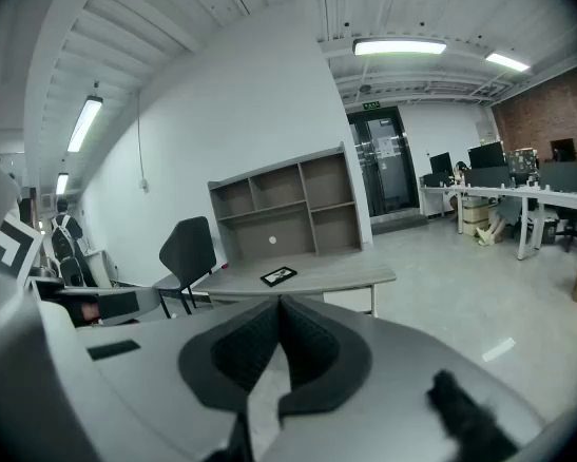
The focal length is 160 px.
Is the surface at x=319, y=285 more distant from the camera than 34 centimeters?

Yes

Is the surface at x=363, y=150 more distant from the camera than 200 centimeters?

Yes

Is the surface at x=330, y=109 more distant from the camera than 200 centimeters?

No

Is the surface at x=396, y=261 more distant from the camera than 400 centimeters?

No

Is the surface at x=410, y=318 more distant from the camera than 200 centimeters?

No

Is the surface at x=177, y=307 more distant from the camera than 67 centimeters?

Yes

